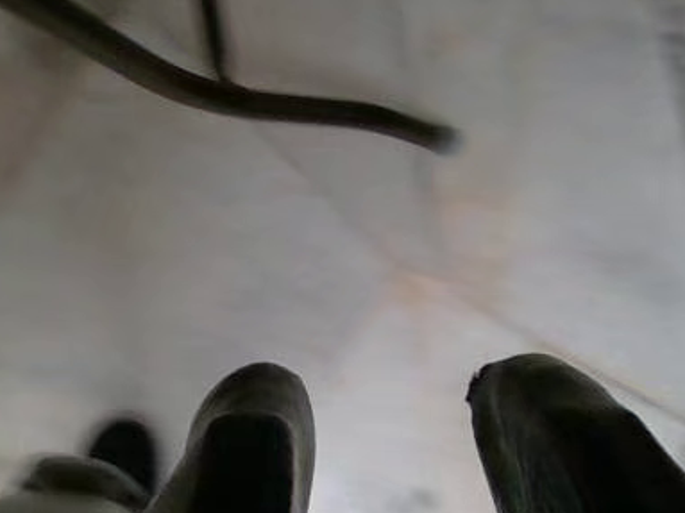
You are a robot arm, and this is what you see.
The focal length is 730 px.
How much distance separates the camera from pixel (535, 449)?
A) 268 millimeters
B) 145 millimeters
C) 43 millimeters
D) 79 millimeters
D
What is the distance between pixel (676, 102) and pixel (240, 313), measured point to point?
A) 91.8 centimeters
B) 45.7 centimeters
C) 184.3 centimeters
B
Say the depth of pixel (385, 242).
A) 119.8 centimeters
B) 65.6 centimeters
B
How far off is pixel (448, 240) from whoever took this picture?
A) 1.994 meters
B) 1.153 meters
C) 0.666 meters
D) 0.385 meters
C
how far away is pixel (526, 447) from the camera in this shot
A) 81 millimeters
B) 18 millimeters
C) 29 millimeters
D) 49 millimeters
A
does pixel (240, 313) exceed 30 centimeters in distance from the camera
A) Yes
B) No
A
